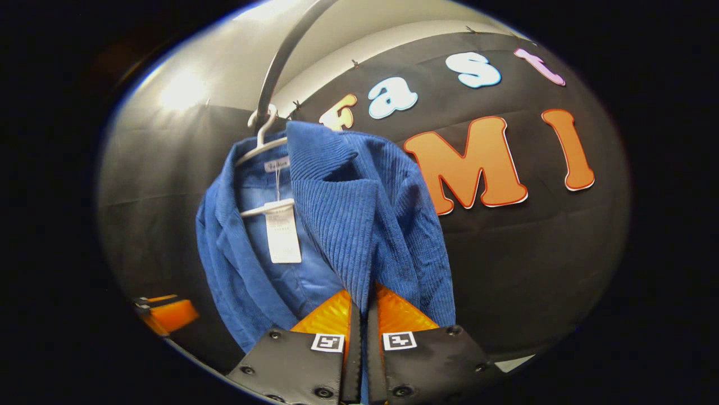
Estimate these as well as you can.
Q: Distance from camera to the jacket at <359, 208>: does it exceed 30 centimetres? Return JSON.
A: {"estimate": false}
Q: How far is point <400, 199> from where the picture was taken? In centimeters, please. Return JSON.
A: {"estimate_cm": 19.7}
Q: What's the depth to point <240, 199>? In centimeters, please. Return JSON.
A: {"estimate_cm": 22.6}
